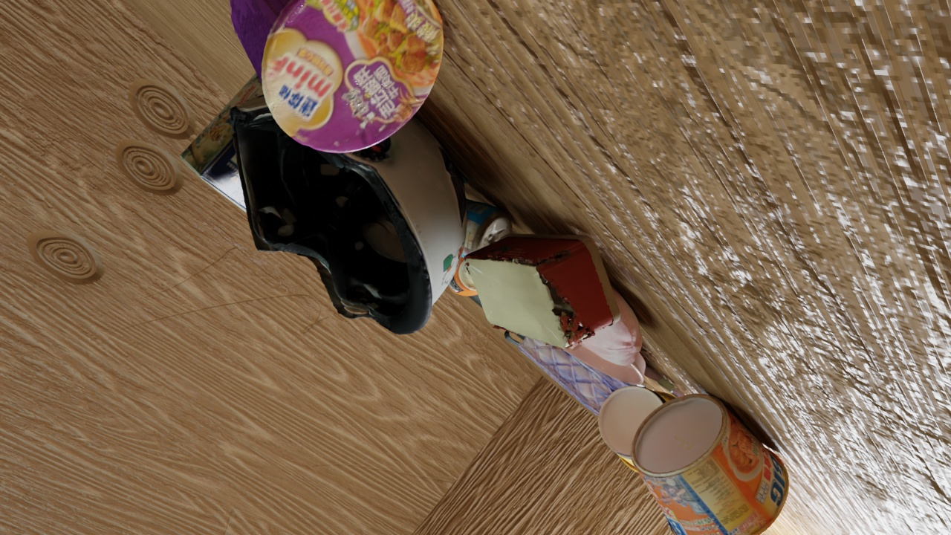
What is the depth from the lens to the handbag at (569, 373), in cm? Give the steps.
Edge pixels: (510, 339), (613, 392)
Real size across the view ≈ 18.2 cm
Size in pixels = √((613 - 510)² + (392 - 339)²) = 116 px
Focal length ≈ 680 px
Depth = focal length × real size / size in pixels = 680 × 18.2 / 116 = 106.7 cm
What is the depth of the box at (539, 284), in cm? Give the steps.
Edge pixels: (465, 285), (611, 285)
Real size across the view ≈ 13.7 cm
Size in pixels = 611 - 465 = 146 px
Depth = focal length × real size / size in pixels = 680 × 13.7 / 146 = 63.8 cm
